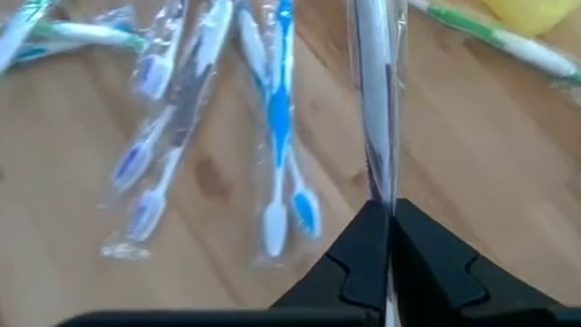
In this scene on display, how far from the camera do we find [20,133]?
33.9 cm

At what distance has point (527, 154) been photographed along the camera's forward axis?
0.26 m

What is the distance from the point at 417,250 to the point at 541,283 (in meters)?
0.22

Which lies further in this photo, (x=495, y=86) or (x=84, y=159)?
(x=84, y=159)

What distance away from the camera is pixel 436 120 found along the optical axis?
0.916ft

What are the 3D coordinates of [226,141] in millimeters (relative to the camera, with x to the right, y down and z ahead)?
(-43, -15, 306)

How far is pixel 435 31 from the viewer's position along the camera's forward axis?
0.960 feet

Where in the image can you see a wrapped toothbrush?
(370, 59)

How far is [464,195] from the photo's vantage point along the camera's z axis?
26.4cm

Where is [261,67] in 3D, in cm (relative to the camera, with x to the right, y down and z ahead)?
(-1.9, -6.7, 30.5)

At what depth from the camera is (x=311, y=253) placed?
0.28 m

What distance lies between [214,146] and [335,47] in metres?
0.11

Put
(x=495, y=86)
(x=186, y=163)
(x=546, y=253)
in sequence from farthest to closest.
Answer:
(x=186, y=163)
(x=495, y=86)
(x=546, y=253)

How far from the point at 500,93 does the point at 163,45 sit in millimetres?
243

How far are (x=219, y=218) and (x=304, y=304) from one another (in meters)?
0.24

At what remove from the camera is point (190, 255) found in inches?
11.54

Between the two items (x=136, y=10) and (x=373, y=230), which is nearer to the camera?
(x=373, y=230)

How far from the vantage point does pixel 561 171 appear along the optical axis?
254mm
